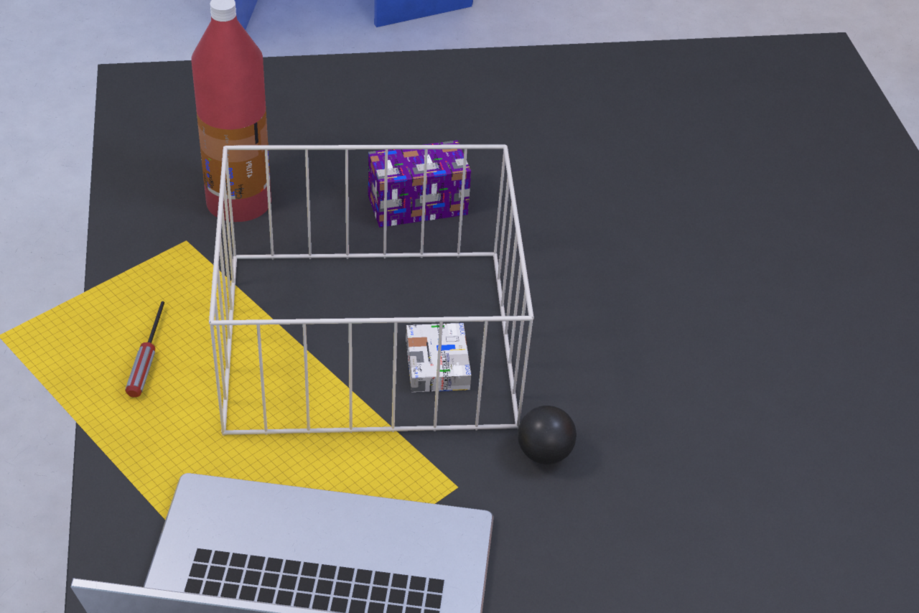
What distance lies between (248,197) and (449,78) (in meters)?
0.44

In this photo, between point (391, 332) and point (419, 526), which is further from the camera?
point (391, 332)

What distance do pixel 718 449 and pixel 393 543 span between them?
405 millimetres

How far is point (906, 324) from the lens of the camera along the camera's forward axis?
5.750 feet

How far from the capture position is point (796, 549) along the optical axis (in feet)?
4.89

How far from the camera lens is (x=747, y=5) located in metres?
3.49

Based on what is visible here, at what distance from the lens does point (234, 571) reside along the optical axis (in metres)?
1.42

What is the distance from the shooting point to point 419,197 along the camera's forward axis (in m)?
1.81

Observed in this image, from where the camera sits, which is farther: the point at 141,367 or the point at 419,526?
the point at 141,367

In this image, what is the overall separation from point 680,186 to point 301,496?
752 mm

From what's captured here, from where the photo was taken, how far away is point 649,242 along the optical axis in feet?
6.03

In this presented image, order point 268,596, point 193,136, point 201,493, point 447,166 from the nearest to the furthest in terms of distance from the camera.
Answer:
1. point 268,596
2. point 201,493
3. point 447,166
4. point 193,136

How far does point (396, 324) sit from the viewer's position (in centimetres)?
145.5

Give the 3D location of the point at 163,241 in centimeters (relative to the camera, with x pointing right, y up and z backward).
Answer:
(-39.0, 8.5, -179.1)

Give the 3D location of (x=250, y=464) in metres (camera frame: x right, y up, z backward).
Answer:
(-0.235, -0.179, -1.535)

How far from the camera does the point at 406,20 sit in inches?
132.12

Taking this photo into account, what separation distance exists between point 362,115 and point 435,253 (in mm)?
321

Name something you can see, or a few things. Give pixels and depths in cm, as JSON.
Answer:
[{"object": "ball", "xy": [546, 434], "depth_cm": 151.3}]
